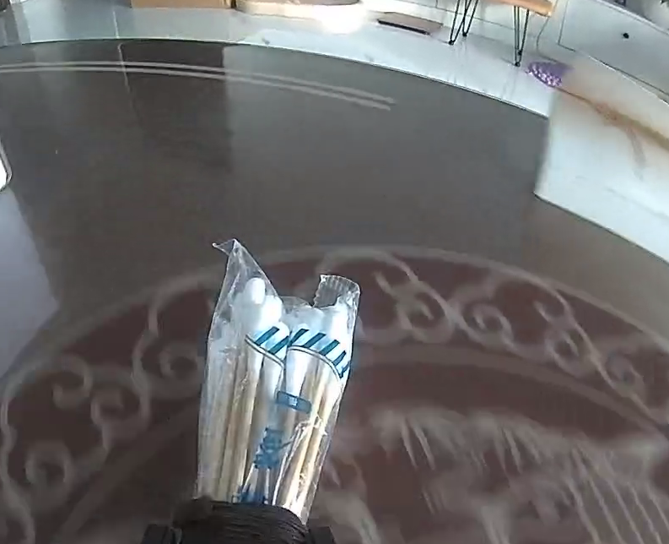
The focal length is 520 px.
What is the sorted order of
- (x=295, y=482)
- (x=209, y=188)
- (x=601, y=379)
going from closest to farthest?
1. (x=295, y=482)
2. (x=601, y=379)
3. (x=209, y=188)

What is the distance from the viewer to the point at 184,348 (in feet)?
0.537

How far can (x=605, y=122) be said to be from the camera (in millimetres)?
287

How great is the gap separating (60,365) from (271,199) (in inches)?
4.53

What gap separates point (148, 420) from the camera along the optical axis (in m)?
0.143

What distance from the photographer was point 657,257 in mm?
238

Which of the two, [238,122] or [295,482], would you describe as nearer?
[295,482]

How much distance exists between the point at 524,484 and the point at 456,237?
11.1 centimetres

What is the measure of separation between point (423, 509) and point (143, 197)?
6.99 inches

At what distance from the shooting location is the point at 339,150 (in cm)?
26.7

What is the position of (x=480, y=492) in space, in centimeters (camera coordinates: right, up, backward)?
(4.4, -6.0, -13.6)

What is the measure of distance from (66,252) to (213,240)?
0.063m

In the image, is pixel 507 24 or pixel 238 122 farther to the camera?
pixel 507 24

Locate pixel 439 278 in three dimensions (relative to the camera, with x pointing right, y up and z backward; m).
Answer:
(0.040, -0.001, -0.200)

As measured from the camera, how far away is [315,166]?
252mm

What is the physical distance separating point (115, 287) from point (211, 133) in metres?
0.124

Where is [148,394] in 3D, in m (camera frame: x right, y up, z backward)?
(-0.057, -0.037, -0.150)

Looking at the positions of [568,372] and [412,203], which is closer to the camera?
[568,372]

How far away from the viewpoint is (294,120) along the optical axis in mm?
290

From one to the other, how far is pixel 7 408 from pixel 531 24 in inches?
102.86

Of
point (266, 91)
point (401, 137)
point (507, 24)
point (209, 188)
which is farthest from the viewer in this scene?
point (507, 24)

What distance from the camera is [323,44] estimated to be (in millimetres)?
2059

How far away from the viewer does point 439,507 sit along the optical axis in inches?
5.19
